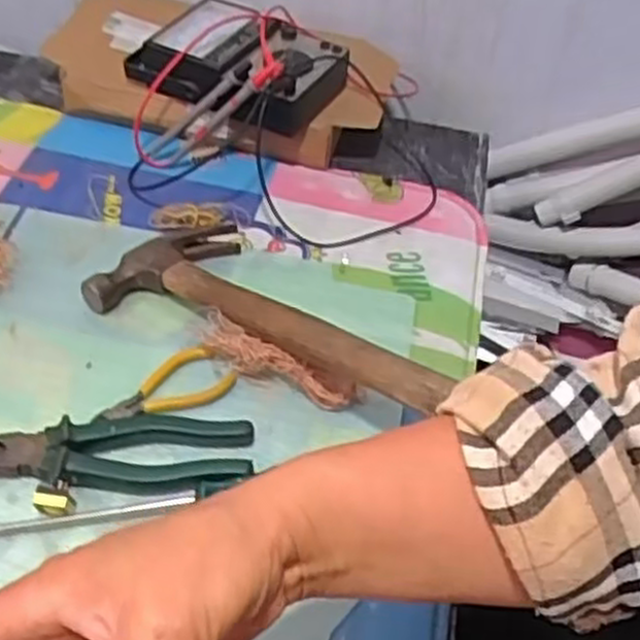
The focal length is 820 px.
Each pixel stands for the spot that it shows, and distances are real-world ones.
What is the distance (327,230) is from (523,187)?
12.74 inches

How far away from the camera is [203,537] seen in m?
0.29

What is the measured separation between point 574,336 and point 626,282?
8.4 centimetres

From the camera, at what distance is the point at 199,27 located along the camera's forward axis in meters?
0.77

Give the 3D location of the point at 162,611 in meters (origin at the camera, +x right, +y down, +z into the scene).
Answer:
(-0.052, 0.096, 0.268)

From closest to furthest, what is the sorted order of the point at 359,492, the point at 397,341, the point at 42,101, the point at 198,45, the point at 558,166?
the point at 359,492 → the point at 397,341 → the point at 198,45 → the point at 42,101 → the point at 558,166

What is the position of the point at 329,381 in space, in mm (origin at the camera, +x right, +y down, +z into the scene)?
(6, 43, 570)

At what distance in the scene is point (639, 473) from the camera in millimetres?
323

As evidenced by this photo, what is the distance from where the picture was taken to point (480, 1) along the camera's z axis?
0.84 metres

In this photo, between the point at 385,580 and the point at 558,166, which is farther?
the point at 558,166

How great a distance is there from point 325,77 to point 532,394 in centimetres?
47.5

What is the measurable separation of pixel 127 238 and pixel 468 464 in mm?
435

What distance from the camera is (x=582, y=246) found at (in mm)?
927

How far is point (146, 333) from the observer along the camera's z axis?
24.15 inches

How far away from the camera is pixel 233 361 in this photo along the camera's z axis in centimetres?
58.9

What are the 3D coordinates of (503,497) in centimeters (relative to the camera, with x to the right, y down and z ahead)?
(6.9, 6.7, 31.6)

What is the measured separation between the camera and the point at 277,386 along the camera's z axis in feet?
1.94

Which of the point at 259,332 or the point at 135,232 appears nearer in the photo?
the point at 259,332

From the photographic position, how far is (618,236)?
0.92m

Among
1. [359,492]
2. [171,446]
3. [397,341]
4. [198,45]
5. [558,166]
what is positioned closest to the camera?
[359,492]

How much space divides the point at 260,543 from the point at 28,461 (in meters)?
0.28

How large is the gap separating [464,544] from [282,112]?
1.566 feet

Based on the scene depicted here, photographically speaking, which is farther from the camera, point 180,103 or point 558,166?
point 558,166
